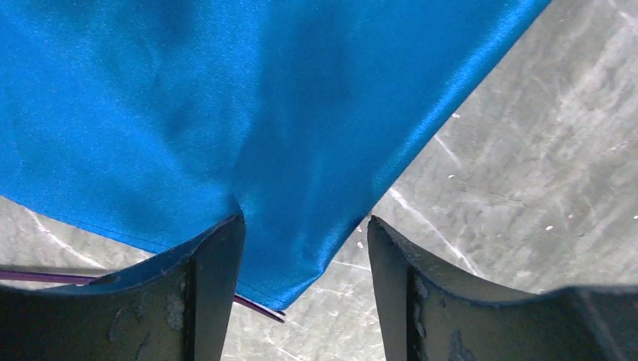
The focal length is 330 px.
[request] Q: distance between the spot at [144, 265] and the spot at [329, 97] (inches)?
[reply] Just about 3.3 in.
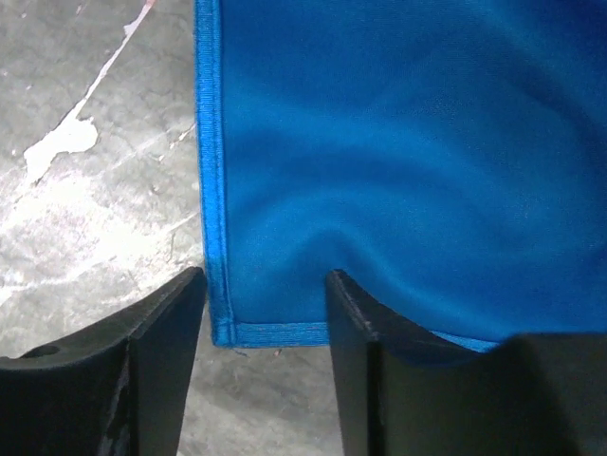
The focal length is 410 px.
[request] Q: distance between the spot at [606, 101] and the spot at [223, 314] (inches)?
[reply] Just about 6.2 in.
